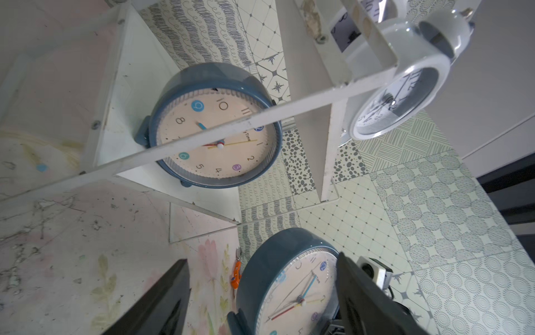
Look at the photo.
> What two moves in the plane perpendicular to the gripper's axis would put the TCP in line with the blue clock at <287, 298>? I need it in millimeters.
23 mm to the right; 105 mm down
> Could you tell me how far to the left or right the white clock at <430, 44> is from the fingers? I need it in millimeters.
115 mm to the right
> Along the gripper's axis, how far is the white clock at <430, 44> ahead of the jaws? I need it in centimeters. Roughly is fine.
9 cm
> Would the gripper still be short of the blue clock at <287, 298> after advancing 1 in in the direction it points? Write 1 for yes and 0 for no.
1
